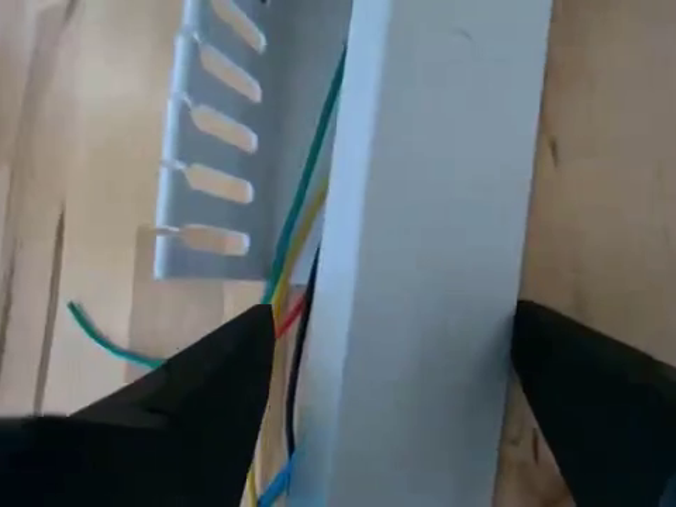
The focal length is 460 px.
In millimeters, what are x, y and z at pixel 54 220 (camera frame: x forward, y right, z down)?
(181, -110, -13)

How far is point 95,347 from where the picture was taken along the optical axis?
6.49 inches

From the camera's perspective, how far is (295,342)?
13.1 centimetres

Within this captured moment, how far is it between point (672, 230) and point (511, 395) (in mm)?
48

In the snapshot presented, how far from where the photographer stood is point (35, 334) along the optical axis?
17.9 cm

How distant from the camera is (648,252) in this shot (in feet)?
0.295

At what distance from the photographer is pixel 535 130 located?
9.9 cm

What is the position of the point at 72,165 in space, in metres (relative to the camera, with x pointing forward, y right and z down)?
(0.180, -0.102, -0.034)

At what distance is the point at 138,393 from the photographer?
0.065 metres

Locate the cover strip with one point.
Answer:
(437, 254)

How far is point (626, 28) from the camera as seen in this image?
3.81 inches

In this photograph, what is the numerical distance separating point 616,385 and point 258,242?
9.3cm

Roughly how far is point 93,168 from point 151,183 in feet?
0.105

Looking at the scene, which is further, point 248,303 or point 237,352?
point 248,303

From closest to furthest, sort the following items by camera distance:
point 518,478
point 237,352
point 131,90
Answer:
point 237,352 < point 518,478 < point 131,90

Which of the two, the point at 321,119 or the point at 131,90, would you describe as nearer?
the point at 321,119

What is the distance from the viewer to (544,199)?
0.330ft

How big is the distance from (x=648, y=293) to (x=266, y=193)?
9.7 cm
